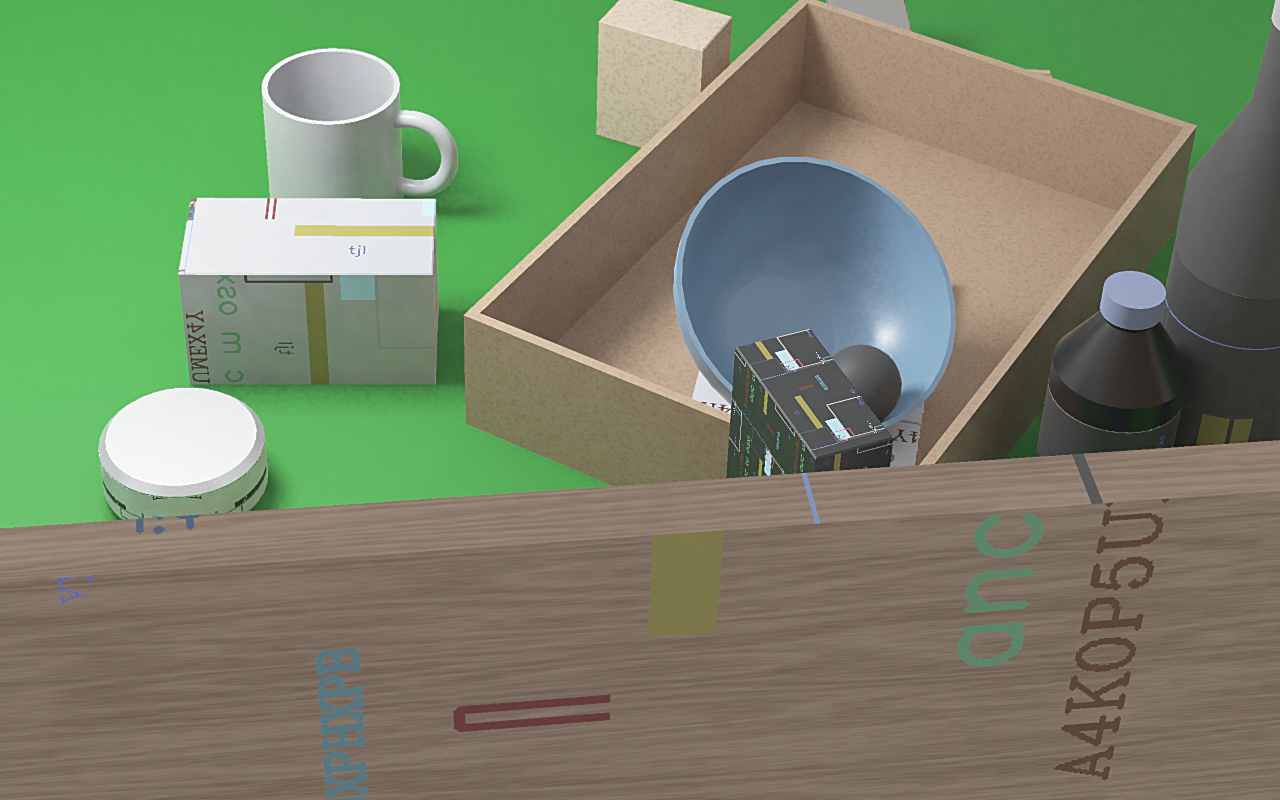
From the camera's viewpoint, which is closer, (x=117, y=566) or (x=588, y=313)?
(x=117, y=566)

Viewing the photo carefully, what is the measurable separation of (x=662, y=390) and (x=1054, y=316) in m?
0.223

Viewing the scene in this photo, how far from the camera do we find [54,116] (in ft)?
5.312

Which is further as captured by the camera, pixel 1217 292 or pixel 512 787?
pixel 1217 292

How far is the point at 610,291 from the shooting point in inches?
58.88

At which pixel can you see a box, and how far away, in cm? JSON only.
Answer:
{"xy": [655, 64], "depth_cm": 156.8}

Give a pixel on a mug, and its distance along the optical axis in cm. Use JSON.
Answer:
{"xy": [344, 145], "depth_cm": 148.7}

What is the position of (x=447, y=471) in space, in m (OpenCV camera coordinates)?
(-0.102, 0.038, 1.378)

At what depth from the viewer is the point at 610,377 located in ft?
4.353

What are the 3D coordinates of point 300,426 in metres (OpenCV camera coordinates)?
(-0.183, 0.014, 1.402)

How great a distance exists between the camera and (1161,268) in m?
1.533

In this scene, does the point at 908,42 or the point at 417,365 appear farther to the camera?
the point at 908,42

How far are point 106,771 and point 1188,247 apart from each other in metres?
0.729

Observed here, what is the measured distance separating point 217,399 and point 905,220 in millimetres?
380

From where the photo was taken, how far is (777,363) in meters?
1.187

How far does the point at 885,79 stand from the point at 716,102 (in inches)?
5.13

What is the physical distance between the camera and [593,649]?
0.701m

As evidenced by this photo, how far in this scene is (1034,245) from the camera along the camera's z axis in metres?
1.542

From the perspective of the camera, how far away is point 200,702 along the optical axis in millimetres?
693
